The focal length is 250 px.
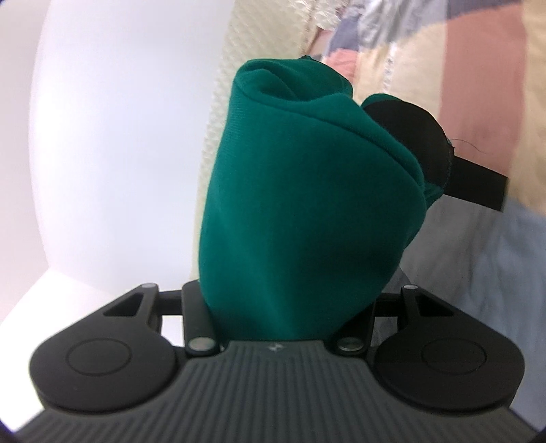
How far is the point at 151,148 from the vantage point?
4.092ft

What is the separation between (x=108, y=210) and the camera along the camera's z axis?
137.9 centimetres

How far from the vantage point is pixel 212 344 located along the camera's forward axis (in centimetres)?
5.8

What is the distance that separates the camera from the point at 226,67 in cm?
102.6

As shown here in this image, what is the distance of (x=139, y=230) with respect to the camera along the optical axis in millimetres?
1461

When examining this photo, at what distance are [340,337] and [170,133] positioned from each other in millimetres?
1373

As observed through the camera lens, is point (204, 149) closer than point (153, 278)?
Yes

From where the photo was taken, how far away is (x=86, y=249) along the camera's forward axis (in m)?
1.47

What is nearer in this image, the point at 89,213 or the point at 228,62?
the point at 228,62

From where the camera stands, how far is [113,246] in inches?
58.80

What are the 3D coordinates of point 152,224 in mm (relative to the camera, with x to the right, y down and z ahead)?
(-795, 82, 1450)

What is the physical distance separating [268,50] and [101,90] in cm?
98.0

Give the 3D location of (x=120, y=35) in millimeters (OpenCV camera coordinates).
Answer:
(-884, -990, 944)

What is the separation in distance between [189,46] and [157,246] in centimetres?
123.5

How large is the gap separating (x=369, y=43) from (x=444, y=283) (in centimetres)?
57.6

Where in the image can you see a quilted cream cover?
[218, 113]

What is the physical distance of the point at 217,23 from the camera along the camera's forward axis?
38.23 inches
